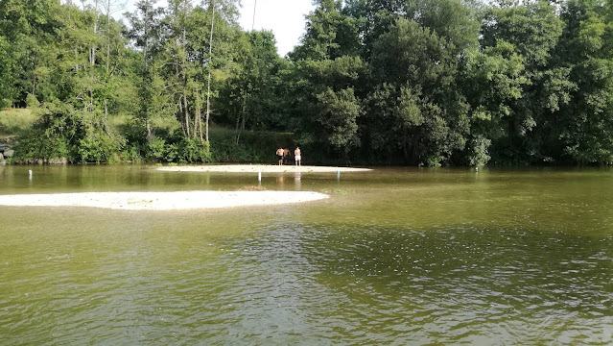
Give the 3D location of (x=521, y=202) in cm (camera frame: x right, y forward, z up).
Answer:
(1032, 2159, -140)

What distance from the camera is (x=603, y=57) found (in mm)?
52562

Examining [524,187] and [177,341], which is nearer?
[177,341]

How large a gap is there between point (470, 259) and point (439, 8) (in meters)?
45.7

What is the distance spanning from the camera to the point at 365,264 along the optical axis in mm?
10992

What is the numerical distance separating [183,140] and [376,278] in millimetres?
48609

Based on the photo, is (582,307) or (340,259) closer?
(582,307)

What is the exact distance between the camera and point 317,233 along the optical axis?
1461cm

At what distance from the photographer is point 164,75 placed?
5416cm

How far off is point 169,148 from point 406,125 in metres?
28.4

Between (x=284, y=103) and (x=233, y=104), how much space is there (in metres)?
7.16

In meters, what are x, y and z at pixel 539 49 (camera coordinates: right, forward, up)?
(25.98, 50.12, 13.74)

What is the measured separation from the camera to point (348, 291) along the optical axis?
9.08m

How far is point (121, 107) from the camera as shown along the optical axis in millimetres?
55188

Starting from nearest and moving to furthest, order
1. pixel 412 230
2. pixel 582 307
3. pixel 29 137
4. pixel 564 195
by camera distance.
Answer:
pixel 582 307 → pixel 412 230 → pixel 564 195 → pixel 29 137

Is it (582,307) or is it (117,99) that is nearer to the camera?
(582,307)

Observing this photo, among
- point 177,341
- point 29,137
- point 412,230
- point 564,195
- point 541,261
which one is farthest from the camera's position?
point 29,137

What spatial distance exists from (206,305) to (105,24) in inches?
2148

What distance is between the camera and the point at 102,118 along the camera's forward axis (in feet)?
169

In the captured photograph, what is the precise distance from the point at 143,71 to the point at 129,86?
2.63 metres

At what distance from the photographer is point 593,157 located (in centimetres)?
5184

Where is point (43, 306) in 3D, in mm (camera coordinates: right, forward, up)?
(-4761, 8148, -2407)

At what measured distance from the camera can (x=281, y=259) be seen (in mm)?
11477
